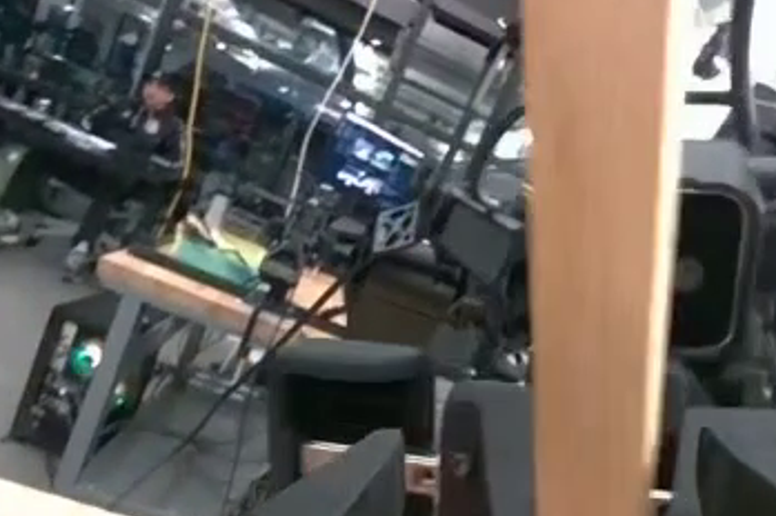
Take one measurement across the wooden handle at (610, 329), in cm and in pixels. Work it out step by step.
Physical size: about 1.8 cm
Opposite edges: (532, 329), (668, 329)
Apparent size = 668 - 532 = 136 px
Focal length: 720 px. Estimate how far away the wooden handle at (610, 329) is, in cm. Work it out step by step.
Depth = focal length * physical size / apparent size = 720 * 1.8 / 136 = 9.5 cm
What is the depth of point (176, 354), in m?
2.891
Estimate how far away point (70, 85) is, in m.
3.980
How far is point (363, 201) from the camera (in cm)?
337.3
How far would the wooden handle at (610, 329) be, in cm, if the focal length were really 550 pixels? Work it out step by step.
Depth = focal length * physical size / apparent size = 550 * 1.8 / 136 = 7.3 cm
